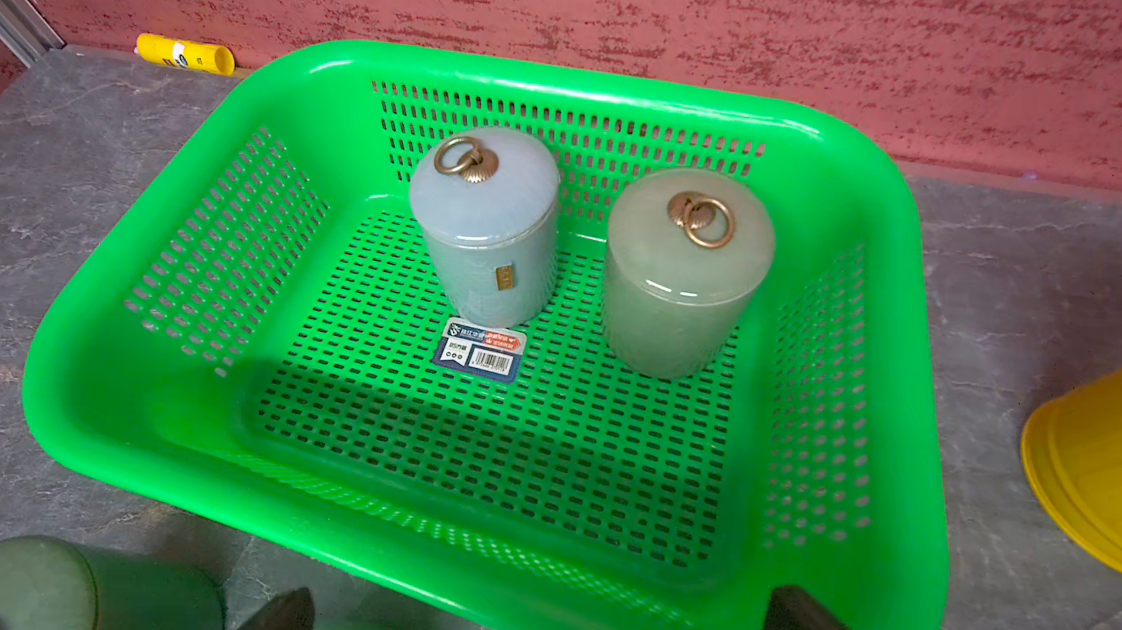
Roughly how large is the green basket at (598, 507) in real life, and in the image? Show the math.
Physical size ≈ 37.6 cm
Opposite edges: (156, 178), (940, 483)
Size in the image = √((940 − 156)² + (483 − 178)²) = 841 px
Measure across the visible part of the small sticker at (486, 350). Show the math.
Physical size ≈ 5.4 cm
Opposite edges: (441, 340), (521, 359)
Size in the image = √((521 − 441)² + (359 − 340)²) = 82 px
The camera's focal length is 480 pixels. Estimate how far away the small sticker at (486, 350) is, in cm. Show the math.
Depth = focal length × physical size / size in the image = 480 × 5.4 / 82 = 31.6 cm
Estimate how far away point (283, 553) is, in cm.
26.2
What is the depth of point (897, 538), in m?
0.162
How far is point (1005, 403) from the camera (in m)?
0.277
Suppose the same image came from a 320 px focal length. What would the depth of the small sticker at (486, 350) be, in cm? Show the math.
Depth = focal length × physical size / size in the image = 320 × 5.4 / 82 = 21.1 cm
